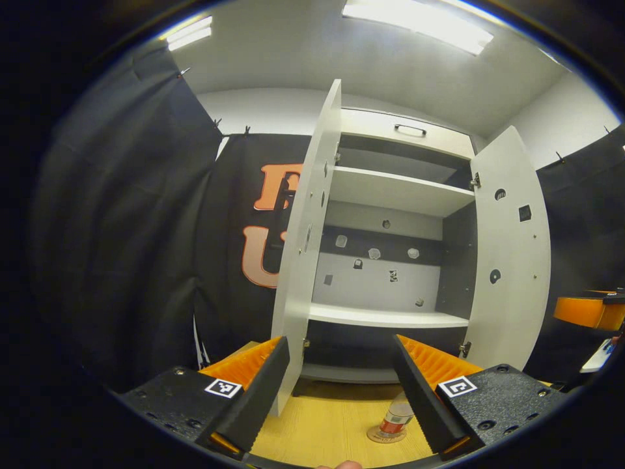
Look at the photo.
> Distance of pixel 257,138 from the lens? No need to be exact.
about 111 cm
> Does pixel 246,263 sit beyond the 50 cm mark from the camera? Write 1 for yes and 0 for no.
1
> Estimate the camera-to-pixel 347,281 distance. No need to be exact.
about 74 cm
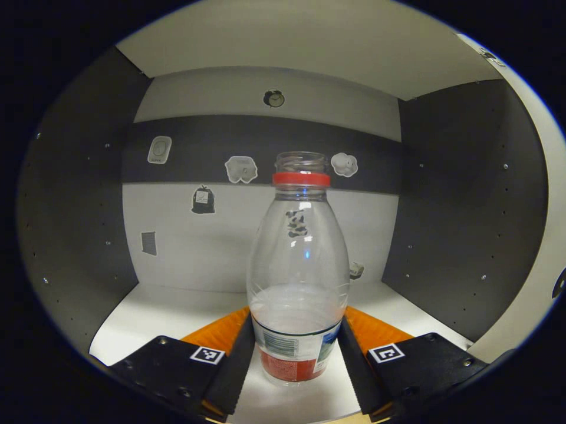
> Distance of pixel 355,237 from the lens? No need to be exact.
about 32 cm
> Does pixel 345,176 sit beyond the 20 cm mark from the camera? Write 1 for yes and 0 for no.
1
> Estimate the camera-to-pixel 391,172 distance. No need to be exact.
about 29 cm
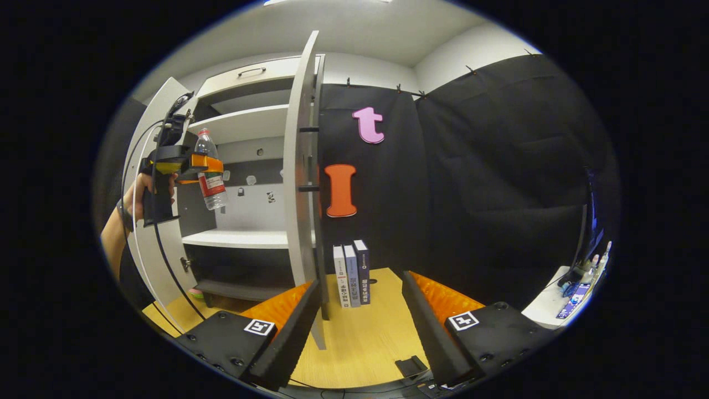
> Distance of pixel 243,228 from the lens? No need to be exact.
about 71 cm
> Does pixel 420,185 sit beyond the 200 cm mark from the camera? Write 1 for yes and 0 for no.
0
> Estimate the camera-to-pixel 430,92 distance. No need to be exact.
about 95 cm
